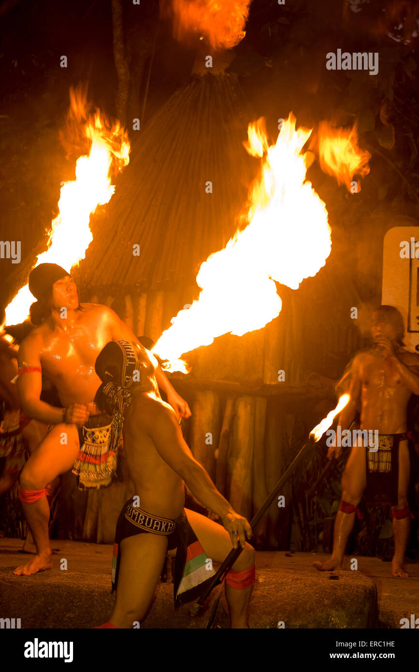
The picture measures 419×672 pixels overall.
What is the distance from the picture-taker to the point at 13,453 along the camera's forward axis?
589cm

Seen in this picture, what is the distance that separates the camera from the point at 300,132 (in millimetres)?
6246

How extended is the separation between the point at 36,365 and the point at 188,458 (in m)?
1.82

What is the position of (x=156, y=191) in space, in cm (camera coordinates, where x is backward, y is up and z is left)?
(-695, 145, 53)

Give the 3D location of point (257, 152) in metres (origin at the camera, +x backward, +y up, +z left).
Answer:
(-6.85, 1.82, -0.47)

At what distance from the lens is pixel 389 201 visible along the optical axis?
23.2 feet

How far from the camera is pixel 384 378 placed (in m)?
5.72

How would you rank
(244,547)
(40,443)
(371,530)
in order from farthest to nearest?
1. (371,530)
2. (40,443)
3. (244,547)

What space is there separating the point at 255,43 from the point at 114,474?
5477mm

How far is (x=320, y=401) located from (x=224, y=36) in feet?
13.4

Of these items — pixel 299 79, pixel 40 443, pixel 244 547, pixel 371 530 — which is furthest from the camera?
pixel 299 79

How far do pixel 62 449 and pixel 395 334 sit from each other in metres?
2.87

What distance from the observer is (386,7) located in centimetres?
770

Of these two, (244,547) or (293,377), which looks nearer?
(244,547)

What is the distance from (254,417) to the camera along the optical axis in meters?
6.29

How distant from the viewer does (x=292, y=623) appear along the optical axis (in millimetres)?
4406

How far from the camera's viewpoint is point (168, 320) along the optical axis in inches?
253

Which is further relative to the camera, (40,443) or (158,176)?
(158,176)

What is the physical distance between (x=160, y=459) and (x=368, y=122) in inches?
187

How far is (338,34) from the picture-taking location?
25.2ft

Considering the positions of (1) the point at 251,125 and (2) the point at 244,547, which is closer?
(2) the point at 244,547

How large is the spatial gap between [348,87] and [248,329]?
356cm

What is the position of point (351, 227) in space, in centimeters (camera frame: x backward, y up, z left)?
(-696, 109, -143)
